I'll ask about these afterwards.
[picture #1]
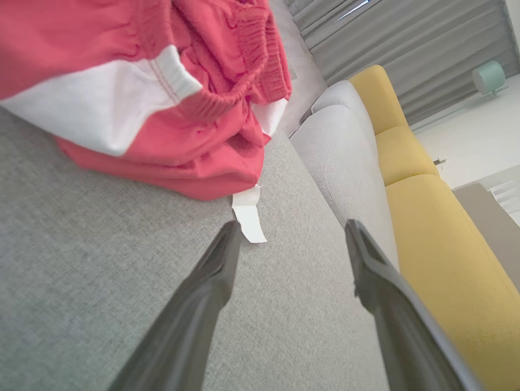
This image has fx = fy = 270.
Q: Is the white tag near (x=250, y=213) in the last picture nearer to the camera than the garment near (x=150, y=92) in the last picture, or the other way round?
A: The garment, it seems.
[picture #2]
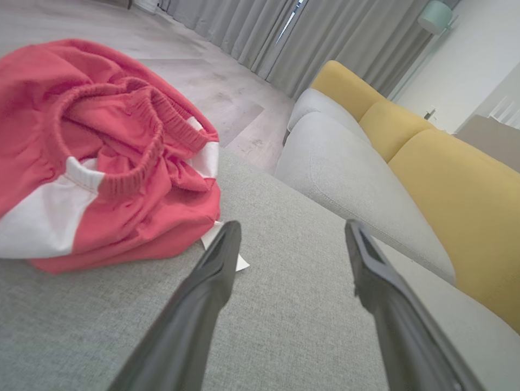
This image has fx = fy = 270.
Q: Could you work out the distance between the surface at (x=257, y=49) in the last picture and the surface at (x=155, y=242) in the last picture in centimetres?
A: Best guess: 361.1 cm.
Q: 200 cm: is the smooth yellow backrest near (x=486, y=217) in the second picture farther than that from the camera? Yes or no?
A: No.
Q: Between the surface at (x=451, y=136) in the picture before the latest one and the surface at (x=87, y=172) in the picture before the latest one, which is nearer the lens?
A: The surface at (x=87, y=172) in the picture before the latest one, I think.
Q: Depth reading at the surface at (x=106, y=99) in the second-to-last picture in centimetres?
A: 11.4 cm or so.
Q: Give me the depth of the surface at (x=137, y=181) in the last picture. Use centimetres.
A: Roughly 16.7 cm from the viewpoint.
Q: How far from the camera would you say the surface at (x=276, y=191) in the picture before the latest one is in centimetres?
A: 28.4 cm from the camera.
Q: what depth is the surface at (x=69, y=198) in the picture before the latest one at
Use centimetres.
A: That's 13.4 cm.
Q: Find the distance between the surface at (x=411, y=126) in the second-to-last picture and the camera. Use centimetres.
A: 321.6 cm or so.
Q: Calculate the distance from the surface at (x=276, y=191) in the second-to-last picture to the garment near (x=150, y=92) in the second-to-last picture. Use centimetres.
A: Looks like 17.6 cm.
